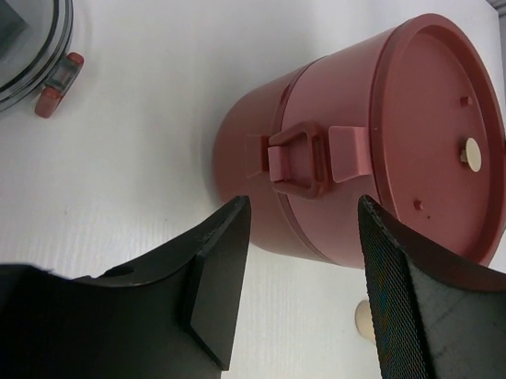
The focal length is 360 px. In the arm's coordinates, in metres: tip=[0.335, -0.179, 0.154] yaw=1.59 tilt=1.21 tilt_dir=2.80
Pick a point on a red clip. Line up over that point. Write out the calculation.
Red clip: at (50, 102)
Going straight down, the gripper lands at: (167, 215)
Offset right in the picture: about -0.081 m
Offset up in the picture: about 0.058 m
Picture right, in the arm's axes = (cos(yaw), sin(yaw)) = (cos(1.59), sin(1.59)) = (-0.019, 1.000)
Picture up, in the arm's axes = (-sin(yaw), cos(yaw)) = (-1.000, -0.019)
Move = offset right * picture right + offset up * picture up = -0.081 * (-0.019, 1.000) + 0.058 * (-1.000, -0.019) = (-0.056, -0.082) m
Target = tip + move = (0.335, -0.179) + (-0.056, -0.082) = (0.279, -0.261) m
Distance to move = sqrt((-0.056)^2 + (-0.082)^2) = 0.099 m
Already lined up (within 0.02 m)? 0.099 >= 0.02, so no
